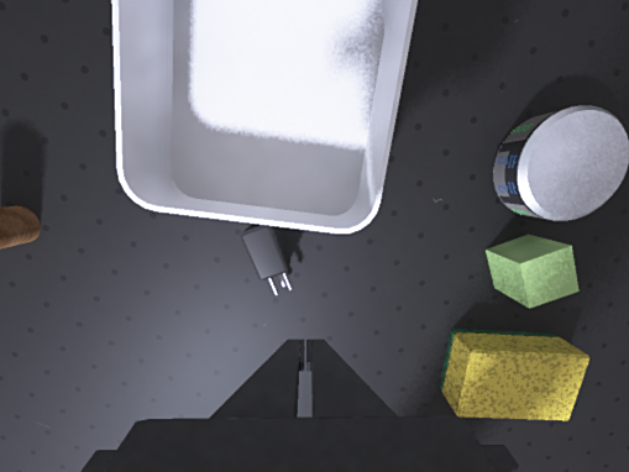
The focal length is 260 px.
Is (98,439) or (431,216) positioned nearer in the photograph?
(431,216)

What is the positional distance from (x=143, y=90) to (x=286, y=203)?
0.123m

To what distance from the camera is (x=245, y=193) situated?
0.226m

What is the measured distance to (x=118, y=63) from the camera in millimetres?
149

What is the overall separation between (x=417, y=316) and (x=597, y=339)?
0.192 meters

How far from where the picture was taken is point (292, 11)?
19.8 centimetres

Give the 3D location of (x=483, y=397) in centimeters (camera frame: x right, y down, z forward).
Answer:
(15.4, 14.6, 24.0)

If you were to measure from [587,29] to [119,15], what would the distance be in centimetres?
33.2

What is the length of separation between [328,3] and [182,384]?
36.4 cm

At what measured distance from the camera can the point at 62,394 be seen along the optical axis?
0.879ft

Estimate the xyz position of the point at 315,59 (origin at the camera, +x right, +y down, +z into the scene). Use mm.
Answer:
(1, -137, 205)

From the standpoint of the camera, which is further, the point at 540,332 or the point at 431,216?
the point at 540,332

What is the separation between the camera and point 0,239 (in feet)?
0.659

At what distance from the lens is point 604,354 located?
0.277 m

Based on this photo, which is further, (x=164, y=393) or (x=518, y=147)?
(x=164, y=393)

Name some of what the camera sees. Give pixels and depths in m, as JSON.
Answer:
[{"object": "bin", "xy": [258, 106], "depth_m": 0.211}, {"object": "sponge", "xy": [512, 375], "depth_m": 0.236}, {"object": "cube", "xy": [533, 269], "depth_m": 0.209}, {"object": "can", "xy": [562, 163], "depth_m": 0.197}, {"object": "charger", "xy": [267, 253], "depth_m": 0.209}]

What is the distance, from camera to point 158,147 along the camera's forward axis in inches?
7.78

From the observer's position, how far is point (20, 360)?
0.258m
